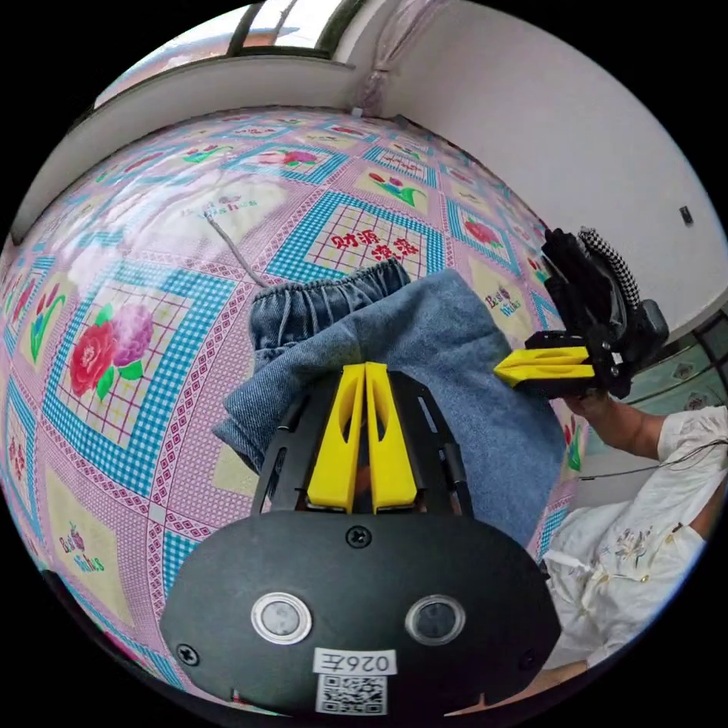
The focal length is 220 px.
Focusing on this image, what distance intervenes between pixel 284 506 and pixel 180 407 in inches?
6.48

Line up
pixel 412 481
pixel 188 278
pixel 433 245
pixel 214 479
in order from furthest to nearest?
pixel 433 245
pixel 188 278
pixel 214 479
pixel 412 481

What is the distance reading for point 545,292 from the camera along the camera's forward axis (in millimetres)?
473

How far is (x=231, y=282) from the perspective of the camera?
0.668ft

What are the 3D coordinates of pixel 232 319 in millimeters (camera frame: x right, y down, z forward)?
(-132, -45, 191)

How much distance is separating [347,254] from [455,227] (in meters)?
0.317

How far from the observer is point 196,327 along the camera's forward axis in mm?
176

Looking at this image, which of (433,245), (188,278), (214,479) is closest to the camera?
(214,479)

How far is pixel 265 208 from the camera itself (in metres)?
0.259

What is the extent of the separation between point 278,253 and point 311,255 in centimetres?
4.2

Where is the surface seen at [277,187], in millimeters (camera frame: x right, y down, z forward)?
(-151, -309, 286)

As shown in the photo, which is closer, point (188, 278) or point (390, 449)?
point (390, 449)

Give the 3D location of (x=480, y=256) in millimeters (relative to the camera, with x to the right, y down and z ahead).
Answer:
(249, -232, 392)

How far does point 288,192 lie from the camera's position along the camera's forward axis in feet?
0.947

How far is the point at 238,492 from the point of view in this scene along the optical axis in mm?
139

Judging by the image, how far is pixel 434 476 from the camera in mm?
65

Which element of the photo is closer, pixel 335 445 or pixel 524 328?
pixel 335 445

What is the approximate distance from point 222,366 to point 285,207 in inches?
10.35

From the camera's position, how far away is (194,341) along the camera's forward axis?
17.1 cm

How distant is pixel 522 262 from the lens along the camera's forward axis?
486mm

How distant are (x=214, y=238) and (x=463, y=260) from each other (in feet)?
1.346

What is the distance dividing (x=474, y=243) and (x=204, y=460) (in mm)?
586
